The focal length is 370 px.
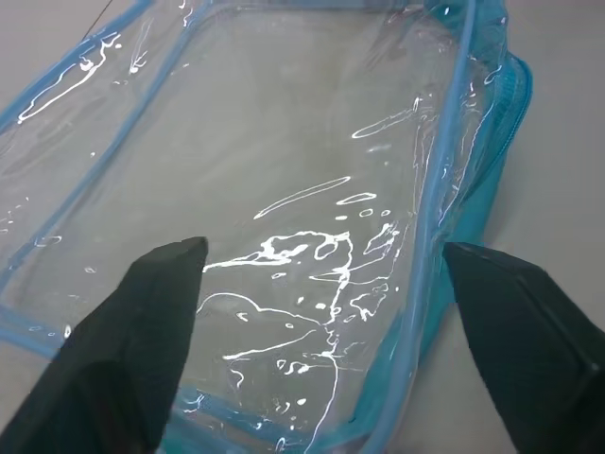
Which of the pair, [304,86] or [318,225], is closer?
[318,225]

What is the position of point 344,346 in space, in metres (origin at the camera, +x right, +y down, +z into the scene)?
(0.014, 0.038, 0.120)

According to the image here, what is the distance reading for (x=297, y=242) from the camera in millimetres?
155

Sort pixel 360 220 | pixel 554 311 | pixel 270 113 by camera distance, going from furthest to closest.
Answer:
pixel 270 113 > pixel 360 220 > pixel 554 311

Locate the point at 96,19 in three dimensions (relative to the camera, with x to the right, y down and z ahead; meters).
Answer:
(-0.173, -0.177, 0.310)

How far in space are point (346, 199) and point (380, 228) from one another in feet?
0.076

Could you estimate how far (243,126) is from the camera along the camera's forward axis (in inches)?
8.33

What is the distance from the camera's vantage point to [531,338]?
6.5cm

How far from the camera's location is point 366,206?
6.21 inches

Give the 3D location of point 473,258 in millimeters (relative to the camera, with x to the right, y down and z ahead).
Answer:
(38, 7, 84)

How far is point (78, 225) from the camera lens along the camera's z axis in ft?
0.633

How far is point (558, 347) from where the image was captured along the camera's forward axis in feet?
0.197

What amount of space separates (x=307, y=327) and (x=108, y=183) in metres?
0.145

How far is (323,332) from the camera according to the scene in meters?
0.126

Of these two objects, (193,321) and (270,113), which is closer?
(193,321)

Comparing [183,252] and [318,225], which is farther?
[318,225]

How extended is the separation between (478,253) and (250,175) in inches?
5.04

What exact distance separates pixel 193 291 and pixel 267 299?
56 mm

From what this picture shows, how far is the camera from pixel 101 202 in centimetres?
19.8

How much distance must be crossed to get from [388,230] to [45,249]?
0.565 feet

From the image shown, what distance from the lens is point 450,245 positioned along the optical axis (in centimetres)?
9.5

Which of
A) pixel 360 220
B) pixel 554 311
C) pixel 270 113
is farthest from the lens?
pixel 270 113

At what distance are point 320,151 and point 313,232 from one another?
0.167 feet
